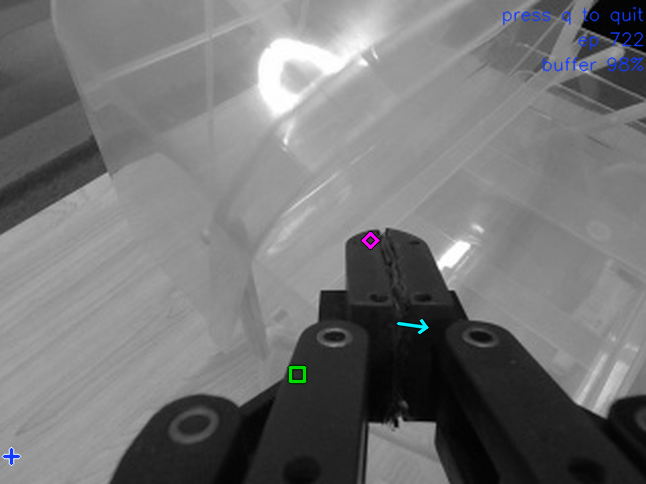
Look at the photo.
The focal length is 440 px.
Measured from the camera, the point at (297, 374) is 6.5 centimeters away.
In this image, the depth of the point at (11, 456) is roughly 30.4 centimeters.
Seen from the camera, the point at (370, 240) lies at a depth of 11.8 centimeters.
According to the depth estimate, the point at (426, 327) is 8.0 centimeters from the camera.
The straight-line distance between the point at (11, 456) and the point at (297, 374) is 34.3 centimeters.
